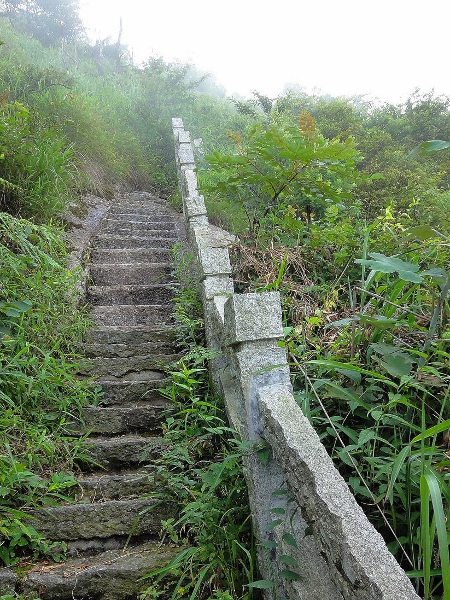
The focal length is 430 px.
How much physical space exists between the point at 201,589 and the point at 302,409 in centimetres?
88

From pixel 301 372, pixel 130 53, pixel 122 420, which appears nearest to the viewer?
pixel 301 372

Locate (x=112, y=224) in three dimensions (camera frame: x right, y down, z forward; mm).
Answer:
(-1486, -974, 5684)

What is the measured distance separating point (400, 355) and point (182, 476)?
128 cm

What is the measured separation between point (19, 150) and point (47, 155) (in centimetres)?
36

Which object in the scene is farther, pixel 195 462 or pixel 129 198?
pixel 129 198

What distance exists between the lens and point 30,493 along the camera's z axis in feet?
6.78

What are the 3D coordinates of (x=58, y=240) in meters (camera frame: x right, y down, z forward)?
(-1.47, -0.51, 3.75)

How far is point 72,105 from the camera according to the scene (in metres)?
6.12

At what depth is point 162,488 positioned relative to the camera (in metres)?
2.23

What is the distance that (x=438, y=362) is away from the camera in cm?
178

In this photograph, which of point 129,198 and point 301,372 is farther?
point 129,198

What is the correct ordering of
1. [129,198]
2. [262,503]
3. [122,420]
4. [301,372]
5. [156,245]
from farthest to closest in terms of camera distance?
[129,198], [156,245], [122,420], [301,372], [262,503]

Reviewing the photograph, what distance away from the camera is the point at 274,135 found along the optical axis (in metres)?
3.14

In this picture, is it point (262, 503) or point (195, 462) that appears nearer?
point (262, 503)

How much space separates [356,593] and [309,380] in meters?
0.93

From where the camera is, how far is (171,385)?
2.81 meters

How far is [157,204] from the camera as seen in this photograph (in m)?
7.37

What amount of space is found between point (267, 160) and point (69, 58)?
476 inches

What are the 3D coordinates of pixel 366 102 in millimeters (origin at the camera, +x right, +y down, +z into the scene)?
(2473, -3454, 8104)

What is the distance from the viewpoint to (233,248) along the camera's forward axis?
372 centimetres

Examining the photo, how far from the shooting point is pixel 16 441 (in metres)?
2.27

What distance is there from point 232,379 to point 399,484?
40.0 inches
